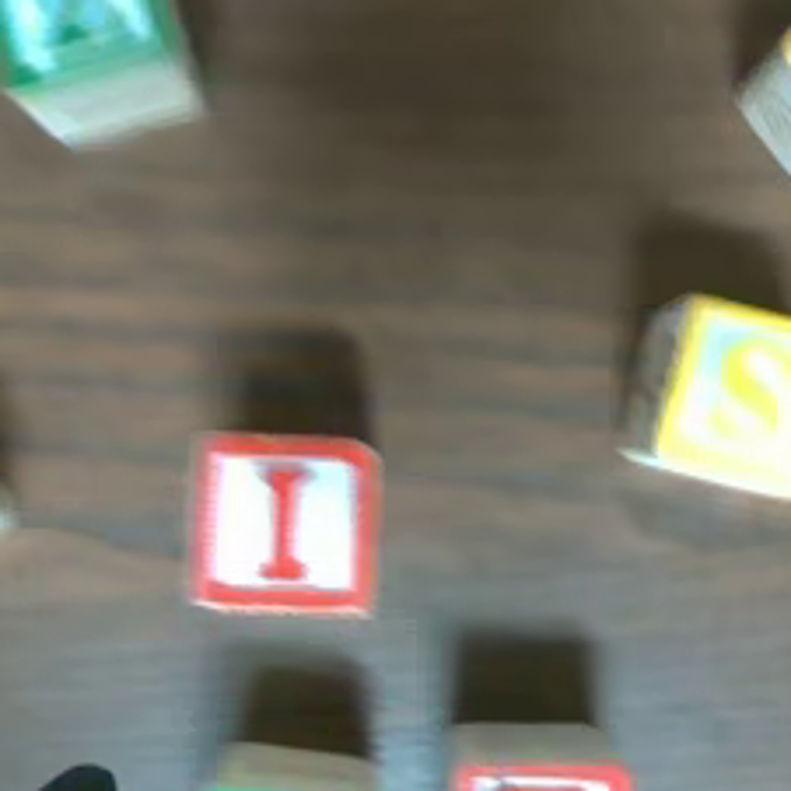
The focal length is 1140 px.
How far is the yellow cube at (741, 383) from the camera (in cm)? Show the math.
True size ≈ 3.0 cm
Edges: (717, 480), (759, 314)
Size in pixels = √((759 - 717)² + (480 - 314)²) = 171 px
Depth = focal length × true size / size in pixels = 1140 × 3.0 / 171 = 20.0 cm
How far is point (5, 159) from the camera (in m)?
0.224
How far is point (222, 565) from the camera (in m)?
0.196
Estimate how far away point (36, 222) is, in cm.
22.4
